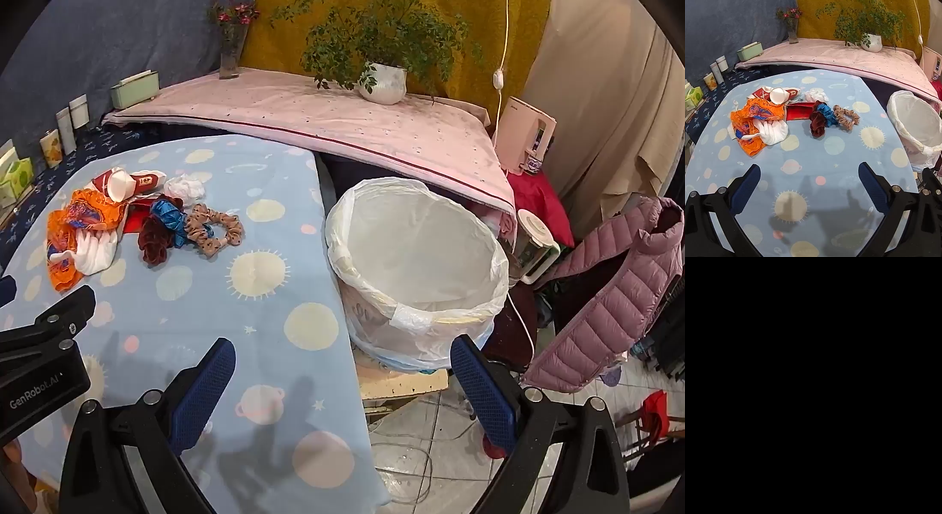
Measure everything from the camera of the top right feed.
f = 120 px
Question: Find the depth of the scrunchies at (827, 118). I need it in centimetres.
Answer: around 27.8 cm

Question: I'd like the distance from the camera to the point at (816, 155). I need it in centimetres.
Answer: around 24.9 cm

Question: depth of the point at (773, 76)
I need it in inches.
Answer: around 21.0 in

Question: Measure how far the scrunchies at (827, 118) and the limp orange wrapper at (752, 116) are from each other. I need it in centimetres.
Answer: around 17.8 cm

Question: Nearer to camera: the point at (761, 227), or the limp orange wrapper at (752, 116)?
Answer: the point at (761, 227)

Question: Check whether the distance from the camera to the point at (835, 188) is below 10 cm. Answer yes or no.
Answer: no

